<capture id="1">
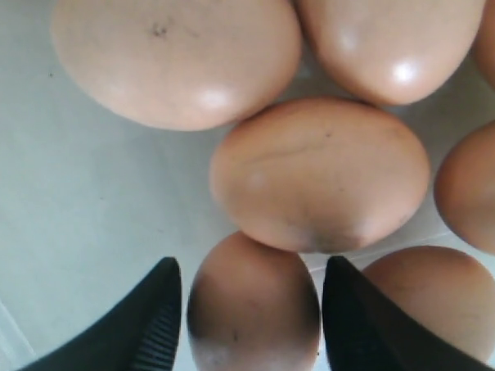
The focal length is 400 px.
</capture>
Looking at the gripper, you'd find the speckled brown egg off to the right in this shot.
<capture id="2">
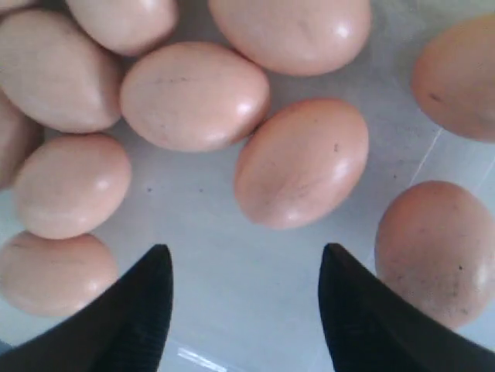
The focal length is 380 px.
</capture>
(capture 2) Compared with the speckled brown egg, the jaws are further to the right in the image.
